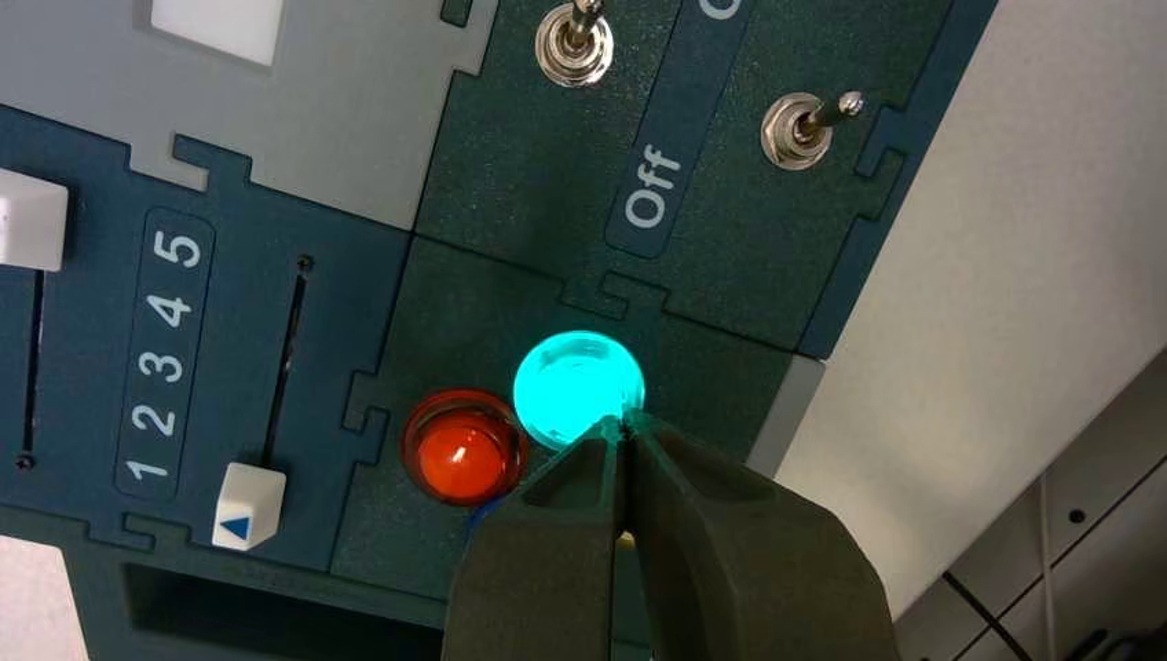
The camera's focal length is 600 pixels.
The distance between the lens and the slider handle at x=251, y=506 is 0.141 m.
The distance between the lens and the red button at x=463, y=449 is 0.146 m.
The distance between the lens and the lit green button at x=577, y=387 is 0.144 m.
To fit around the slider handle at x=251, y=506, the fingers should spread 0.016 m.
